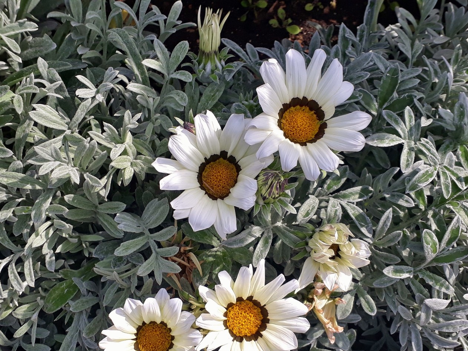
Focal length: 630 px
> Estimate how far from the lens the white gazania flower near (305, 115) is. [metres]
0.365 m
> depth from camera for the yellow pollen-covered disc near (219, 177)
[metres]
0.357 m
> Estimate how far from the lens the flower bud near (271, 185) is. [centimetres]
34.8 cm
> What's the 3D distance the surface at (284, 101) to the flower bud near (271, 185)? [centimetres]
5.2 cm
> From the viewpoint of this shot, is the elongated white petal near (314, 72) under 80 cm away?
yes
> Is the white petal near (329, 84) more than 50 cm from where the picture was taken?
no
